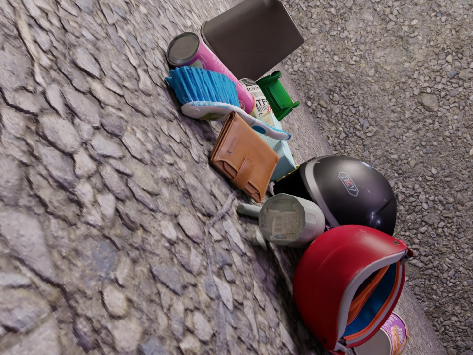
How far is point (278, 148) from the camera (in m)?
0.974
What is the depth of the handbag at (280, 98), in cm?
129.0
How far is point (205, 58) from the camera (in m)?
0.828
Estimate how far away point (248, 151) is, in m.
0.751
